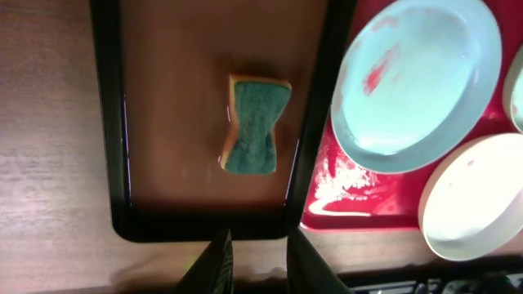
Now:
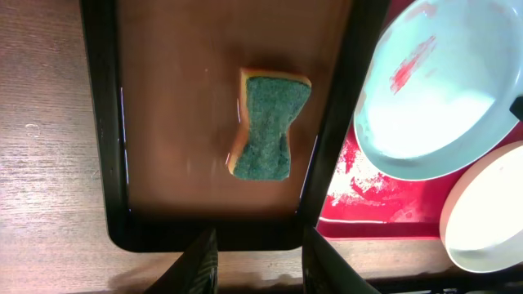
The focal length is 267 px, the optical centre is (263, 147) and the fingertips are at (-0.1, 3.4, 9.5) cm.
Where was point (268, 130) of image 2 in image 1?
[254, 128]
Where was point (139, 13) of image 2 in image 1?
[140, 29]
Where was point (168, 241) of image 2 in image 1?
[167, 233]
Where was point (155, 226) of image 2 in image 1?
[155, 220]
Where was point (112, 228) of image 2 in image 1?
[116, 222]
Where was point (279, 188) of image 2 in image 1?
[268, 181]
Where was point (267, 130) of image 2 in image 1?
[253, 128]
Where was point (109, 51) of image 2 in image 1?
[114, 62]
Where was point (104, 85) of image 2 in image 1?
[110, 91]
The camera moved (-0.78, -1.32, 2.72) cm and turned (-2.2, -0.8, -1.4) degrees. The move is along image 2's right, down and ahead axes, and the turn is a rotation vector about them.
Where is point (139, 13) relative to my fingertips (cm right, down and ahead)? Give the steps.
In image 1: (140, 29)
Lens distortion: small
With the camera's turn undone = (140, 29) rotated by (2.2, 0.8, 1.4) degrees = (145, 14)
Parallax in x = 145 - 139 = 6 px, too small to triangulate
Depth ≈ 18.6 cm
Right of the camera ≈ -8.8 cm
Down from the camera ≈ -9.5 cm
Offset = (right, down, depth) - fingertips = (-8.8, -9.5, 18.6) - (-0.1, 3.4, 9.5) = (-8.7, -12.9, 9.1) cm
Would the fingertips close on that exact spot? no
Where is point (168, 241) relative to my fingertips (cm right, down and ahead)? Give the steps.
In image 1: (167, 233)
Lens distortion: small
With the camera's turn undone = (167, 233) rotated by (2.2, 0.8, 1.4) degrees = (170, 219)
Parallax in y = 219 - 241 = -22 px
Pixels from centre = 219 - 147 = 72 px
Depth = (focal length × move down - pixels from centre × move ahead) / parallax = (267 × (-1.32) - 72 × 2.72) / (-22) = (-352.44 - 195.84) / (-22) = -548.28 / (-22) = 24.9 cm
Right of the camera = (x - centre x) × depth / focal length = (168 - 263) × 24.9 / 267 = -8.9 cm
Down from the camera = (y - centre y) × depth / focal length = (241 - 147) × 24.9 / 267 = 8.8 cm
Offset = (right, down, depth) - fingertips = (-8.9, 8.8, 24.9) - (-0.1, 3.4, 9.5) = (-8.8, 5.4, 15.4) cm
Would the fingertips close on that exact spot? no
